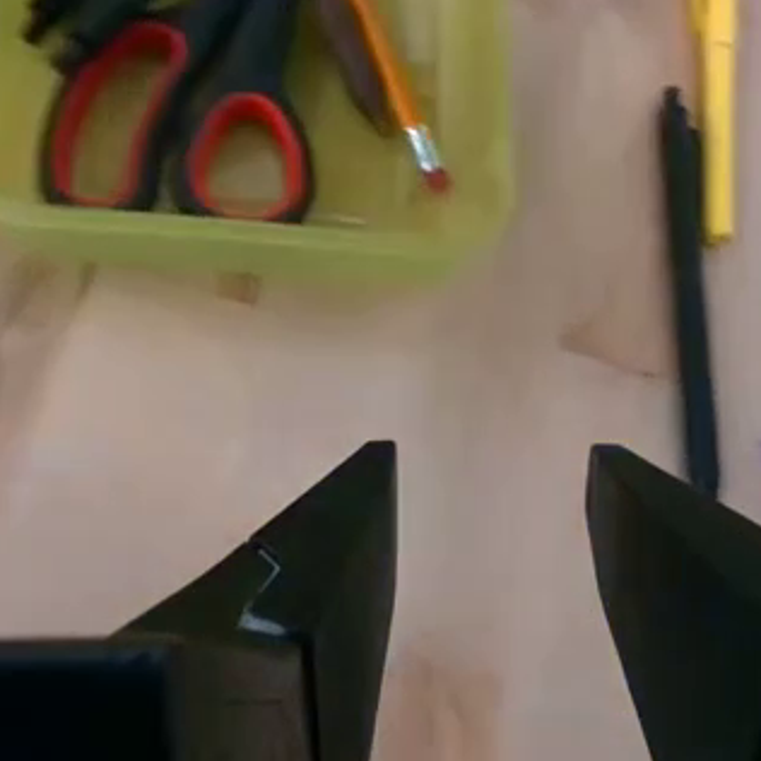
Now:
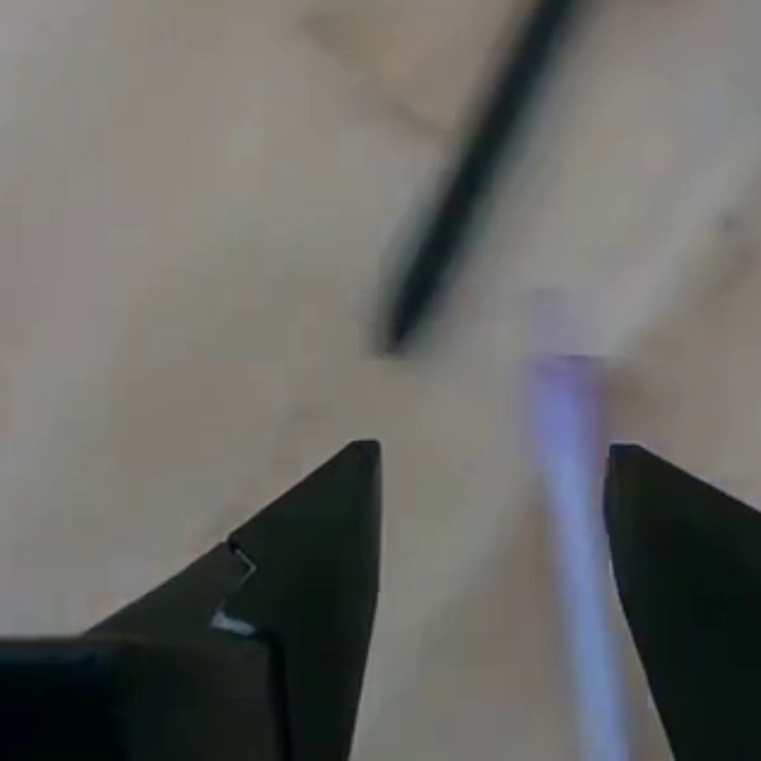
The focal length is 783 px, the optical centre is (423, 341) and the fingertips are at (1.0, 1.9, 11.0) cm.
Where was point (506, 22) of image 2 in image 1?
[663, 297]
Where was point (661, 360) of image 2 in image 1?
out of view
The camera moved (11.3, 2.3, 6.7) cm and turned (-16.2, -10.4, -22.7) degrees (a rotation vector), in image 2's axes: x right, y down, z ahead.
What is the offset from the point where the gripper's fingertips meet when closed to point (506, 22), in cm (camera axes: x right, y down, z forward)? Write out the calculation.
Same point in image 1: (663, 297)
Lens distortion: small
Corrected for the turn = (663, 297) rotated by (16.2, 10.4, 22.7) degrees = (885, 200)
Shift in x = 885 - 506 = 379 px
Pixels from centre = 885 - 423 = 462 px
Depth = (focal length · move right - pixels from centre · move ahead) / shift = (783 · 11.3 - 462 · 6.7) / 379 = (8847.9 - 3095.4) / 379 = 5752.5 / 379 = 15.2 cm
Right of the camera = (x - centre x) · depth / focal length = (506 - 423) · 15.2 / 783 = 1.6 cm
Down from the camera = (y - centre y) · depth / focal length = (22 - 341) · 15.2 / 783 = -6.2 cm
Offset = (right, down, depth) - fingertips = (1.6, -6.2, 15.2) - (1.0, 1.9, 11.0) = (0.6, -8.1, 4.2) cm
Between the fingers? no
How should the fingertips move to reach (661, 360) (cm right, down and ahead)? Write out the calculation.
Same point in image 1: out of view, so can't triangulate
Estimated depth ≈ 15.8 cm
Right of the camera = (x - centre x) · depth / focal length = (661 - 423) · 15.8 / 783 = 4.8 cm
Down from the camera = (y - centre y) · depth / focal length = (360 - 341) · 15.8 / 783 = 0.4 cm
Offset = (right, down, depth) - fingertips = (4.8, 0.4, 15.8) - (1.0, 1.9, 11.0) = (3.8, -1.5, 4.8) cm
Between the fingers? no
